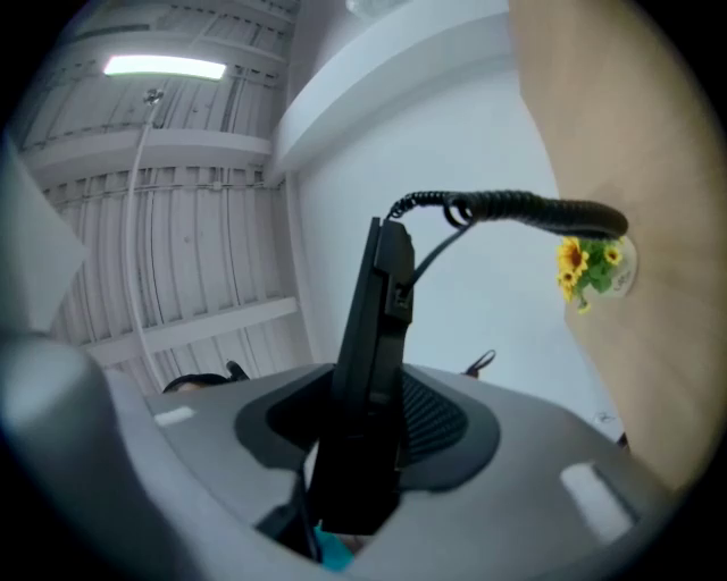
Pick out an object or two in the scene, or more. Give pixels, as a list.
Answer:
- phone (377,330)

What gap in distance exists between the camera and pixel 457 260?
747 mm

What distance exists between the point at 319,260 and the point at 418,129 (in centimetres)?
116.3

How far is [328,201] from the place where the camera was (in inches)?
48.53

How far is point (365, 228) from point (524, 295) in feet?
3.041

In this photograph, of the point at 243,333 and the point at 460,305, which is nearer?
the point at 460,305

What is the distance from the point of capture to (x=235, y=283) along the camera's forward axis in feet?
4.657

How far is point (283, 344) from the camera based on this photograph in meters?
1.748

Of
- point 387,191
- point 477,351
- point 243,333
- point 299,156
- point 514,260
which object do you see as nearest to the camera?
point 514,260

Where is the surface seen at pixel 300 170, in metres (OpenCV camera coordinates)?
(-0.629, -1.087, 1.411)

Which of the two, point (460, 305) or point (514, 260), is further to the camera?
point (460, 305)

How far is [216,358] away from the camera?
48.96 inches

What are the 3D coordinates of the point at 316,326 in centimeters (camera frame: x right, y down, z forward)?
(-49.4, 42.6, 164.2)

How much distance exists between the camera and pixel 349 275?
122.6 cm

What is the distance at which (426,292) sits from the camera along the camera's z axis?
87.6 cm

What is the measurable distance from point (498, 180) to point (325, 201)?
1148 millimetres

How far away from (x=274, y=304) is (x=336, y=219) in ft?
3.086

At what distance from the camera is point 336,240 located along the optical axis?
1.250 metres
